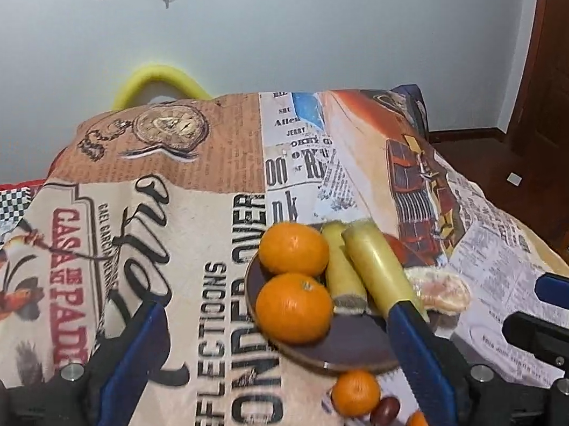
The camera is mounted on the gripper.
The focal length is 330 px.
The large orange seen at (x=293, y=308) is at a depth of 25 cm.
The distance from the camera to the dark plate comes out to 27 cm.
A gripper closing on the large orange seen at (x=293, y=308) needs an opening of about 6 cm.
